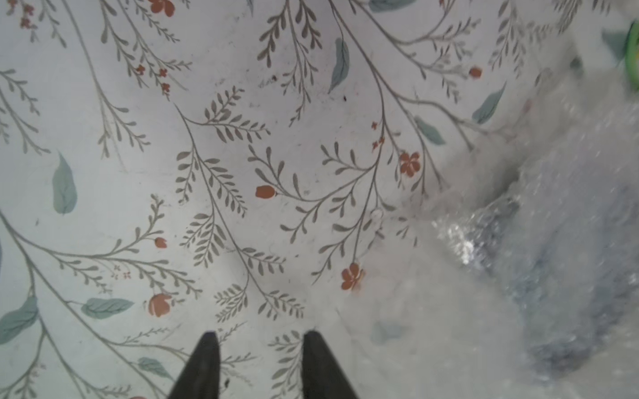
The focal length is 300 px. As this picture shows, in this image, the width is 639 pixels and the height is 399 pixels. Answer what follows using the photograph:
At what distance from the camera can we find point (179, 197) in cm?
14.8

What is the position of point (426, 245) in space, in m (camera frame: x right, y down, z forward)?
(0.067, 0.027, 0.212)

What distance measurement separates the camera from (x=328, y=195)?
0.592 feet

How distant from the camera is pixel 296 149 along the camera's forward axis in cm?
16.7

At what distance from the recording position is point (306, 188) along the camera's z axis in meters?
0.174

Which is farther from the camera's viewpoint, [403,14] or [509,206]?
[509,206]

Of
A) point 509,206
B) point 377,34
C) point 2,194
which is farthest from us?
point 509,206

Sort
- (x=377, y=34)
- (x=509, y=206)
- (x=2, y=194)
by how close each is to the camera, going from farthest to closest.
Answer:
(x=509, y=206), (x=377, y=34), (x=2, y=194)

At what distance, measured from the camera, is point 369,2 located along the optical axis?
16.7 cm

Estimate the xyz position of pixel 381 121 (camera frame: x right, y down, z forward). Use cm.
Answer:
(3.5, -4.4, 18.4)

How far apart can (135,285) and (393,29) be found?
0.195m

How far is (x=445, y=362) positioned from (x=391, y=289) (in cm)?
7.0

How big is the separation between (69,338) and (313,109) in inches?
6.75

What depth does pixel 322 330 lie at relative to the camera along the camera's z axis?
7.74 inches

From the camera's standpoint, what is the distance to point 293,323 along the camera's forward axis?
0.188 meters

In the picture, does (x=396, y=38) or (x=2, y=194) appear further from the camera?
(x=396, y=38)

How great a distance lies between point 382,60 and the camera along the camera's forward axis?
17.7 cm

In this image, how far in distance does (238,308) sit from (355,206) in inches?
3.49

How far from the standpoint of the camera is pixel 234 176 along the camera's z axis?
15.7 cm

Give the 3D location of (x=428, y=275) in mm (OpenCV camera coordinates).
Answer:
(69, 46, 217)

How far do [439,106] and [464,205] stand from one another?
2.51 inches

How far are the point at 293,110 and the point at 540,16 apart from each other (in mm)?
174

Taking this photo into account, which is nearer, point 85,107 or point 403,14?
point 85,107
